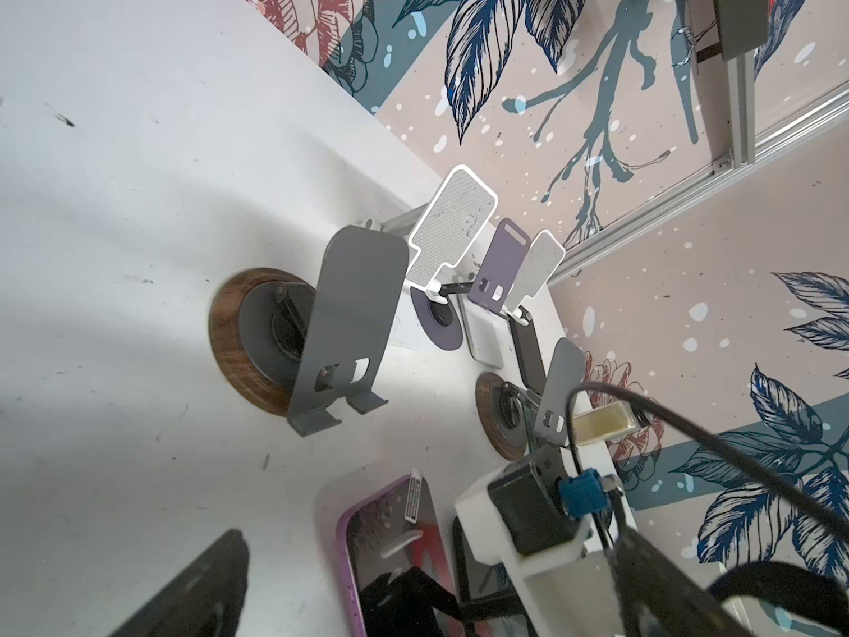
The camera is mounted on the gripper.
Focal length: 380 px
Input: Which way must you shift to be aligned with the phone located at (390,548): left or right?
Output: left
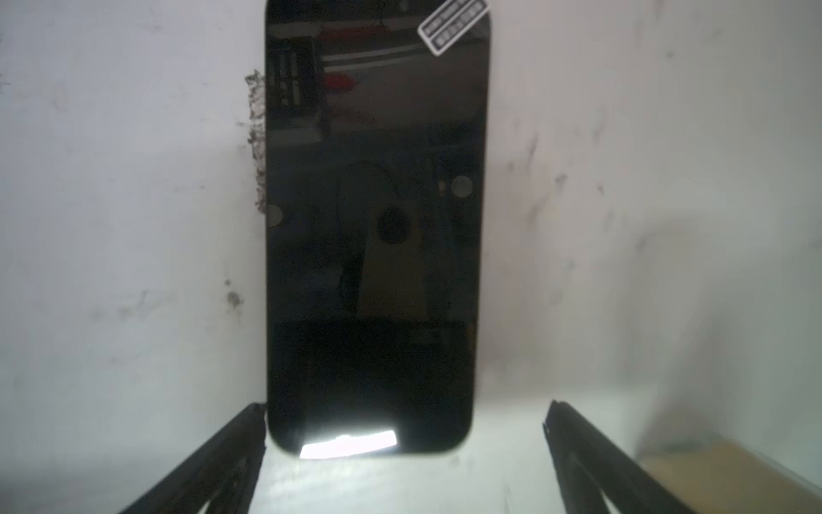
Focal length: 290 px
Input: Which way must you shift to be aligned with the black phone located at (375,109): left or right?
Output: left
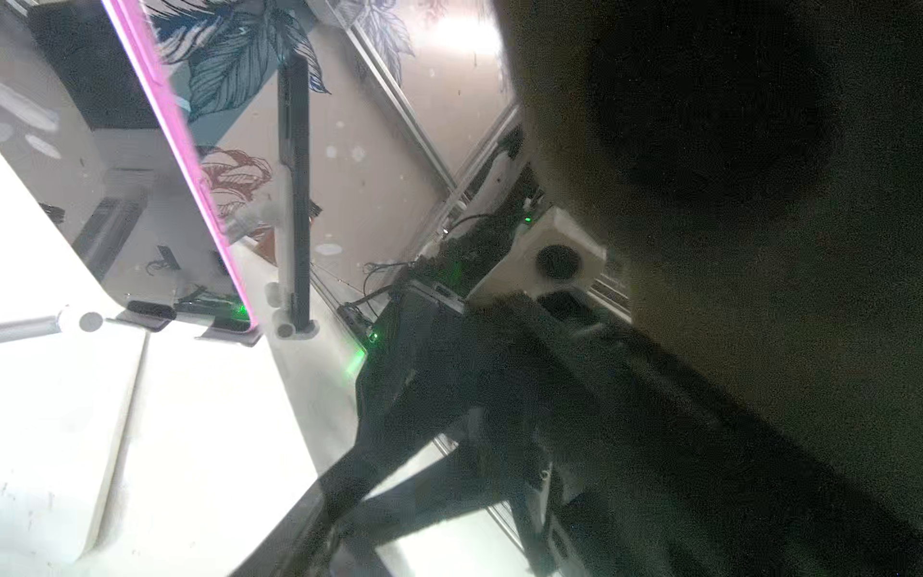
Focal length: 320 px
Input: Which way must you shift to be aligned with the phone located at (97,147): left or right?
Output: left
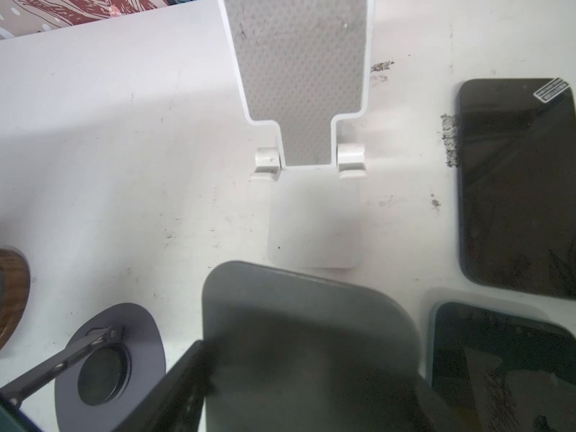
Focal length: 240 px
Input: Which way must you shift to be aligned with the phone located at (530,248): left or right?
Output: right
